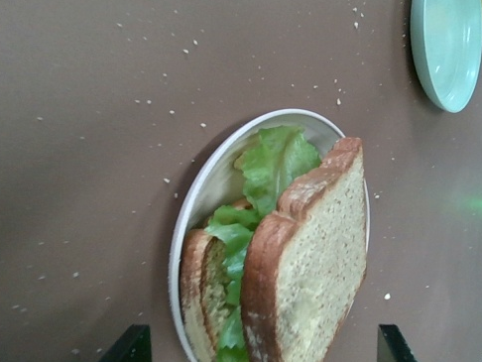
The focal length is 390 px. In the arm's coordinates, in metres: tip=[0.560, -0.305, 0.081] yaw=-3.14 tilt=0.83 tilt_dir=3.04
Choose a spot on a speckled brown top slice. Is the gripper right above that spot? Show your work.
Speckled brown top slice: at (311, 262)
Spot straight below the gripper: (186, 293)
Error right in the picture ≈ 0.046 m
Error up in the picture ≈ 0.016 m
Picture right, in the arm's axes = (cos(yaw), sin(yaw)) = (cos(-3.14), sin(-3.14)) = (-1.000, -0.002)
Picture up, in the arm's axes = (-sin(yaw), cos(yaw)) = (0.002, -1.000)
Move = error right * picture right + error up * picture up = 0.046 * (-1.000, -0.002) + 0.016 * (0.002, -1.000) = (-0.046, -0.016) m
Goal = tip + move = (0.560, -0.305) + (-0.046, -0.016) = (0.514, -0.321) m
Distance to move = sqrt((-0.046)^2 + (-0.016)^2) = 0.049 m
Lined up (within 0.02 m)? 0.049 >= 0.02, so no
